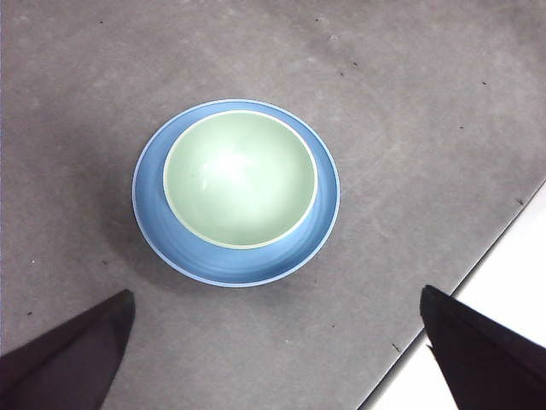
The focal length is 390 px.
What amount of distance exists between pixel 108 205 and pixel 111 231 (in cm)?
2.7

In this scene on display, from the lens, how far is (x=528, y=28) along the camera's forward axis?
21.20 inches

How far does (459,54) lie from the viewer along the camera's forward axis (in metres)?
0.506

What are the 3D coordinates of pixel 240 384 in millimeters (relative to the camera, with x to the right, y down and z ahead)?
(-34, 154, 335)

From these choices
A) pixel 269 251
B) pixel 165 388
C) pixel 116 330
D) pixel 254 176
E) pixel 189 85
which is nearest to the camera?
pixel 116 330

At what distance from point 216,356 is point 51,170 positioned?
0.814 feet

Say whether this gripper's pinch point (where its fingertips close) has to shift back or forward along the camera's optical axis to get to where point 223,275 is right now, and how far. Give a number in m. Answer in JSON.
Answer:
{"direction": "forward", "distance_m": 0.233}

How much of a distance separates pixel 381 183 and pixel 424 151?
68 mm

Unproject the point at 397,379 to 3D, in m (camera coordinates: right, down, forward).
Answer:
(0.105, 0.155, 0.347)

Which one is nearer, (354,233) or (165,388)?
(165,388)

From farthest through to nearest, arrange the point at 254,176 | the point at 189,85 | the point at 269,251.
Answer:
the point at 189,85
the point at 254,176
the point at 269,251

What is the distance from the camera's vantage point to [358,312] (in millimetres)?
367

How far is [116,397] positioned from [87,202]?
0.596 ft

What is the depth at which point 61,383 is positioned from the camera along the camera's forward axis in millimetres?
88

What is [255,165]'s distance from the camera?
403 mm

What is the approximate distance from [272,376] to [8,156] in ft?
1.110

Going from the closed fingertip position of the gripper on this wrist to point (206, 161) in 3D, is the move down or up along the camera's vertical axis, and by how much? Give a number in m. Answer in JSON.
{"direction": "up", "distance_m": 0.075}

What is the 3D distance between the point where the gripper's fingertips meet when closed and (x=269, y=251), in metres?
0.251

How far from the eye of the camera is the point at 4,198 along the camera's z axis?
378 mm

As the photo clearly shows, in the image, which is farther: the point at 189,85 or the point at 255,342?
the point at 189,85

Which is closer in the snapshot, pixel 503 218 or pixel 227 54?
pixel 503 218

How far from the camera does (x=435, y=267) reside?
1.281 ft

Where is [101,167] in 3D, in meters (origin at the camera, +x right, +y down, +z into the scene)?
(-0.183, -0.039, 0.400)

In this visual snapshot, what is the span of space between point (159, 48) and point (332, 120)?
0.733ft

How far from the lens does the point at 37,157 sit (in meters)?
0.397

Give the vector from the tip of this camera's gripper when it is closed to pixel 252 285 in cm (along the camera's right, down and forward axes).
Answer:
(-2.5, 4.2, 22.4)

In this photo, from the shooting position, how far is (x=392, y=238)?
39.8cm
